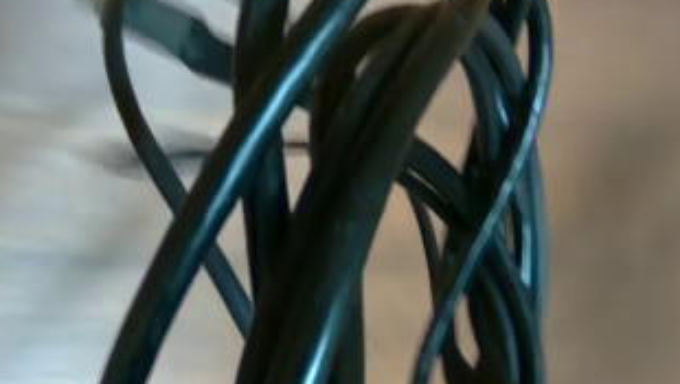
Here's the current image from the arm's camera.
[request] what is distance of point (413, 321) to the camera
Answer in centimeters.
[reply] ~45.5 cm
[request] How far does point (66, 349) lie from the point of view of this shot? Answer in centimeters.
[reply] ~35.3 cm
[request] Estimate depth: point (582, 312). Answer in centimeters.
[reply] ~52.4 cm
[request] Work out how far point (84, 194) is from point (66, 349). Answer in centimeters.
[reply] ~8.2 cm
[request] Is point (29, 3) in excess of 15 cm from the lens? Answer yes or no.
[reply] yes
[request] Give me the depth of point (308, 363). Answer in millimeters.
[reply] ~72 mm
